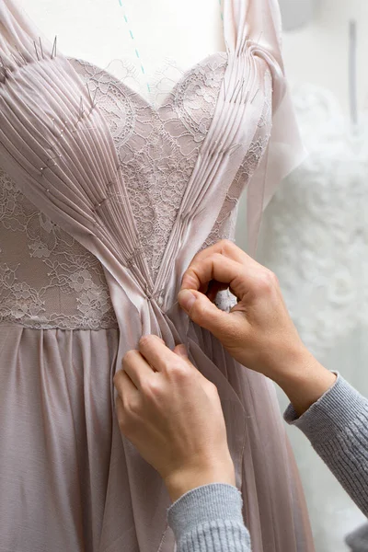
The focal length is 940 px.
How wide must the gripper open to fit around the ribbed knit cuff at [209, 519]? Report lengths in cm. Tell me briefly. 6.3 cm, roughly.
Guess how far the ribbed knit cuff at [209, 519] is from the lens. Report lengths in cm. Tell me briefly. Approximately 78.6 cm.
